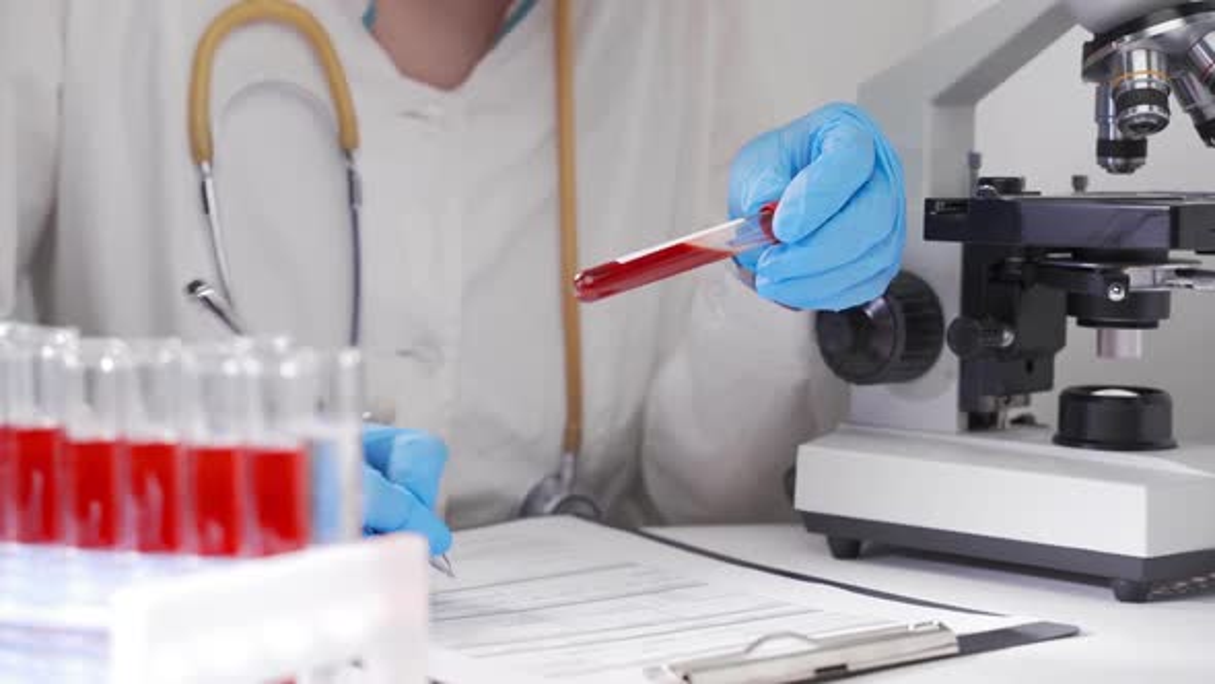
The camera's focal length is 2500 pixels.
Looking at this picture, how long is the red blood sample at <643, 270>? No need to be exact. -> 68 millimeters.
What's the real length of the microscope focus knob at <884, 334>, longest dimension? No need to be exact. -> Roughly 59 millimeters at its longest.
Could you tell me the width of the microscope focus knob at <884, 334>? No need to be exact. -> Best guess: 41 millimeters.
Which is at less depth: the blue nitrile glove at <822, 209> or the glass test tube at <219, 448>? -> Looks like the glass test tube.
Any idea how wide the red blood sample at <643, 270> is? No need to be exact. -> I'd estimate 12 millimeters.
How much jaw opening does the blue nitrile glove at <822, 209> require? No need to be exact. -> About 89 millimeters.
